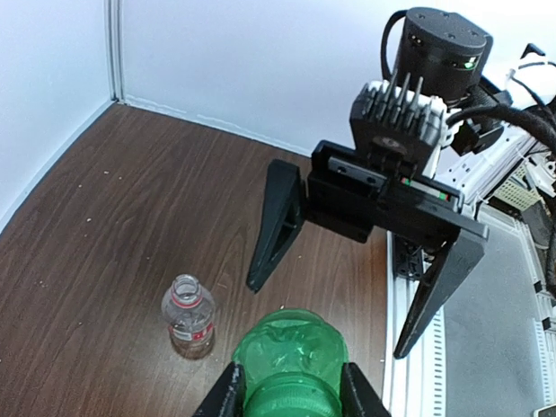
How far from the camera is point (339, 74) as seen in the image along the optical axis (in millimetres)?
575

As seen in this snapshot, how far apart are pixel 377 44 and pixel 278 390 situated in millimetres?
603

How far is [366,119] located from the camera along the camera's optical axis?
107 mm

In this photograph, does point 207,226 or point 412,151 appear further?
point 207,226

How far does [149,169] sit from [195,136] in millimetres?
137

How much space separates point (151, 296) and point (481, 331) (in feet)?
2.04

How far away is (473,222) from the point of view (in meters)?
0.15

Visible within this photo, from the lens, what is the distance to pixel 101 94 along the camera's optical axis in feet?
2.10

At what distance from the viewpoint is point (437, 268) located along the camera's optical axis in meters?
0.15

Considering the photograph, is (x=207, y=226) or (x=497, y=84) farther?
(x=207, y=226)

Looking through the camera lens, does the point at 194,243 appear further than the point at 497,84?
Yes

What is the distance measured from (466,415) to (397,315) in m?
0.24

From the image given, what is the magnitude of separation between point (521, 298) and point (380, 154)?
753 mm

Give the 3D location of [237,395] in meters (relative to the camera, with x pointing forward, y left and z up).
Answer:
(0.078, 0.013, -0.056)

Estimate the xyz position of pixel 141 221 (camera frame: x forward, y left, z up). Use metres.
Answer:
(0.480, 0.232, -0.021)

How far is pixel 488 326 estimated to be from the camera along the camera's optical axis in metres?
0.50

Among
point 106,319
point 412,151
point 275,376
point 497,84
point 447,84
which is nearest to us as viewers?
point 275,376

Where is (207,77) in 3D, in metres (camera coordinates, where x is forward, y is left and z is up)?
(0.641, 0.162, 0.300)

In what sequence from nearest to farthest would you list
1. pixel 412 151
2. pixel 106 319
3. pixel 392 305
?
pixel 412 151
pixel 106 319
pixel 392 305

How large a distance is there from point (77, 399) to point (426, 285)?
43.0 cm

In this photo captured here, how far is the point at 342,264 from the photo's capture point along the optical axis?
0.52 m

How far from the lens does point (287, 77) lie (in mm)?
606

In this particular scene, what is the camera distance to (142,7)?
0.53 metres
